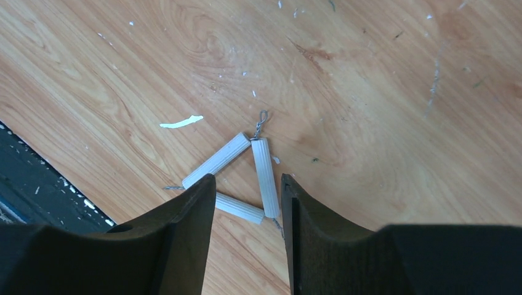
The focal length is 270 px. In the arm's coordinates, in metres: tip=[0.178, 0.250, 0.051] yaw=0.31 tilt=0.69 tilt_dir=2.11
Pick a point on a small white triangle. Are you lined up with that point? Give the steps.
Small white triangle: pixel (216, 161)
Where the gripper would land, going straight down: (257, 167)
Error right in the image ≈ -0.027 m
Error up in the image ≈ 0.003 m
Image right, in the arm's axes = (cos(yaw), sin(yaw)) = (cos(0.31), sin(0.31)) = (0.952, 0.305)
Image up, in the arm's axes = (-sin(yaw), cos(yaw)) = (-0.305, 0.952)
Move = error right * image right + error up * image up = -0.027 * (0.952, 0.305) + 0.003 * (-0.305, 0.952) = (-0.027, -0.005) m
Goal = tip + move = (0.178, 0.250) + (-0.027, -0.005) = (0.151, 0.245) m
Distance to move = sqrt((-0.027)^2 + (-0.005)^2) = 0.027 m
Lined up (within 0.02 m)? 0.027 >= 0.02, so no
